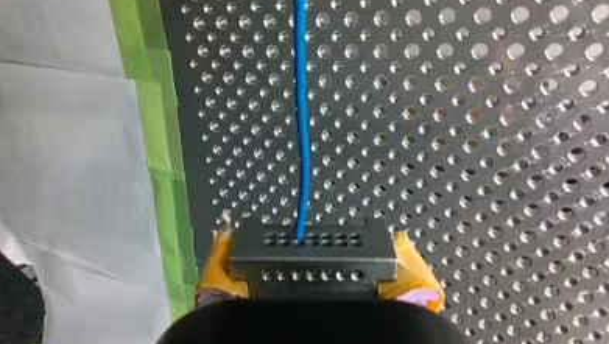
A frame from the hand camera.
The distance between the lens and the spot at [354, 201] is 359 millimeters.
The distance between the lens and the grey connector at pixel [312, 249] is 116 millimeters.
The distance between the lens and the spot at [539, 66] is 274 millimeters.
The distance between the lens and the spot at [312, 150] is 357 millimeters.
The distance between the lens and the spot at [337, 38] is 320 millimeters.
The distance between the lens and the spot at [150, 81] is 397 millimeters.
